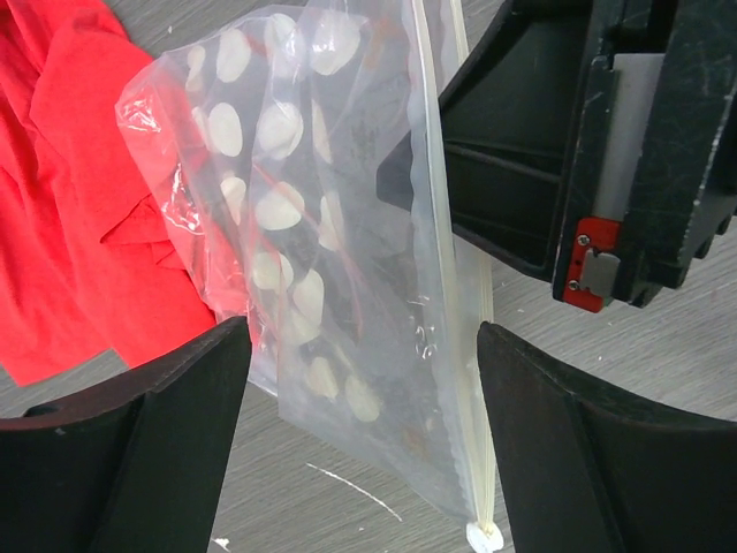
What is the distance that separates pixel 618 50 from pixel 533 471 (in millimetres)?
87

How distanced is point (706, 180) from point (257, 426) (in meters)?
0.334

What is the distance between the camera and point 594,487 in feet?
0.236

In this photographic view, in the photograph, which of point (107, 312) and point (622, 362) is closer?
point (622, 362)

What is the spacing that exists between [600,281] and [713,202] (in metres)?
0.024

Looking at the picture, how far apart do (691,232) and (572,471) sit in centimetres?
4.6

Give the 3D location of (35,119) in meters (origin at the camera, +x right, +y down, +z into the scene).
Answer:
(-0.256, -0.122, 0.342)

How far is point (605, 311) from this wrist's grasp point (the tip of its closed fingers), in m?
0.218

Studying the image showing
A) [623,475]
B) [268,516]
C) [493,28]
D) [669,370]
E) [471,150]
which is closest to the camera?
[623,475]

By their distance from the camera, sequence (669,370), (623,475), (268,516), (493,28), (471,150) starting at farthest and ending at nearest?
(268,516), (669,370), (471,150), (493,28), (623,475)

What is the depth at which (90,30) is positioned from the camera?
0.355m

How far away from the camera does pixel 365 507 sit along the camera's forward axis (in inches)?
12.87

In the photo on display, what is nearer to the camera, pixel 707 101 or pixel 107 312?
pixel 707 101

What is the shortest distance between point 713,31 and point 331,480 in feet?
1.098

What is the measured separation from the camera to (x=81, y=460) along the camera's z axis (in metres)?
0.062

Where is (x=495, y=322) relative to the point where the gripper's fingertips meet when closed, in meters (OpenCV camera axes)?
(0.090, 0.013, 0.163)

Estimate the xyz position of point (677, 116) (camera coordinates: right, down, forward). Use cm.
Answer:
(4.9, -2.6, 7.1)

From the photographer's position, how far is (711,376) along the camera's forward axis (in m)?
0.284

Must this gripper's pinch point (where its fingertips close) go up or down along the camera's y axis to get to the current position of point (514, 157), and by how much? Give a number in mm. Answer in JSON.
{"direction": "up", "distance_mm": 49}

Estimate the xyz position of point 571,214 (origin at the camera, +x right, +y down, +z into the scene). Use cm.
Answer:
(4.1, -1.3, 9.1)

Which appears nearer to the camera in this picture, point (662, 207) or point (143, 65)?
point (662, 207)

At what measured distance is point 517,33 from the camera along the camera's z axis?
108 millimetres

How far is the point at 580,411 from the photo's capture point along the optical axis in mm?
78

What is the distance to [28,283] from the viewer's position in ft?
1.213

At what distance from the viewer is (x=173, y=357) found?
0.363ft

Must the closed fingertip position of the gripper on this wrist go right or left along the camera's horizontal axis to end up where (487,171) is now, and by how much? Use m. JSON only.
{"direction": "right", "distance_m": 0.036}

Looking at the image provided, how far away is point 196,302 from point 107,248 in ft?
0.270
